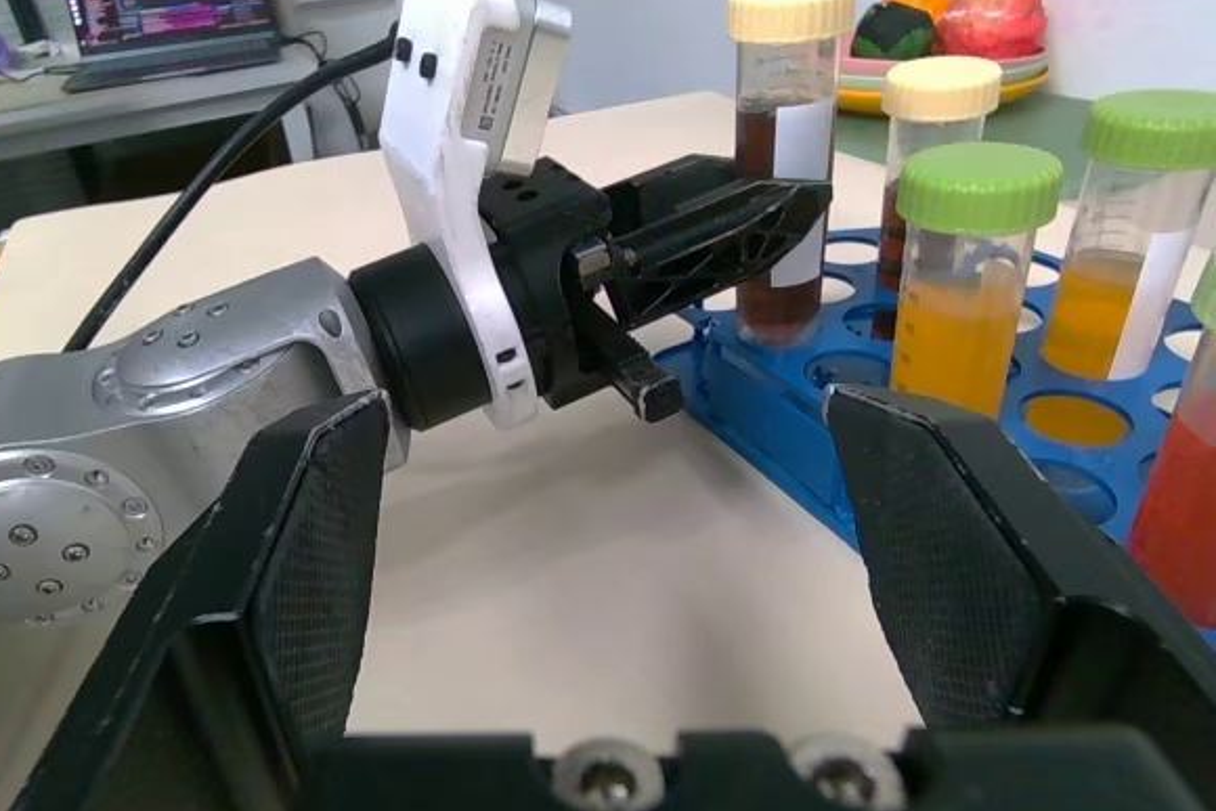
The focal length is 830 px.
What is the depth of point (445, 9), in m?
0.180
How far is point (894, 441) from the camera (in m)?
0.087
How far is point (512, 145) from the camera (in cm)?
19.8
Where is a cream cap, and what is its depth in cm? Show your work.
Position in the image: (785, 9)
Opposite edges: (730, 15), (854, 3)
Span in the image = sqrt((854 - 730)^2 + (15 - 3)^2) = 125 px
Physical span: about 3.3 cm
Depth = focal length * physical span / span in the image = 830 * 3.3 / 125 = 21.9 cm
